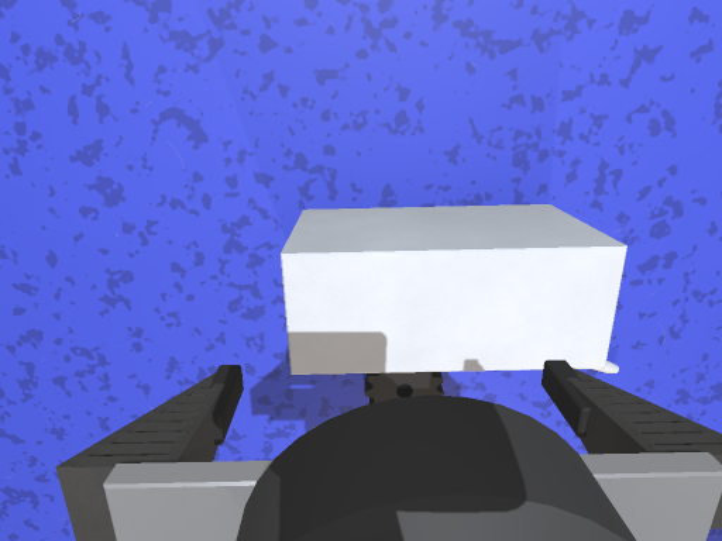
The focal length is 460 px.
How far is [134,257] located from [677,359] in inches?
14.81

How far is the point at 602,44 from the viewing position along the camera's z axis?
25.6 cm

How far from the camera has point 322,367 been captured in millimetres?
222

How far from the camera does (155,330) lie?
31.6cm

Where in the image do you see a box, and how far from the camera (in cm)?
[447,289], 20.9 cm

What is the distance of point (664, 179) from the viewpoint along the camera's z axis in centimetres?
28.1

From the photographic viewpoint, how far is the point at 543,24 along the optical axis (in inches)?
9.94

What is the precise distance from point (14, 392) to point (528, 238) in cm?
36.3

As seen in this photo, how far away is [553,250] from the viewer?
0.202 metres

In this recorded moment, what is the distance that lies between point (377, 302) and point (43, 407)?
284 mm

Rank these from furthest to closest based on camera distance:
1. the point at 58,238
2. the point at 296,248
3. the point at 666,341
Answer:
the point at 666,341, the point at 58,238, the point at 296,248

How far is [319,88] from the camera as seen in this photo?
10.36 inches

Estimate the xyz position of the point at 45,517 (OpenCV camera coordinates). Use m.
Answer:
(-0.255, 0.200, 0.374)

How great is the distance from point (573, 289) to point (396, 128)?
0.439ft

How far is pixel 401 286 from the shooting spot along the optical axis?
20.8 cm

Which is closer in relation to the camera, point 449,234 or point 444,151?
point 449,234

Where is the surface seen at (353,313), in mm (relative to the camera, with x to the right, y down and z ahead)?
(-4, 20, 213)
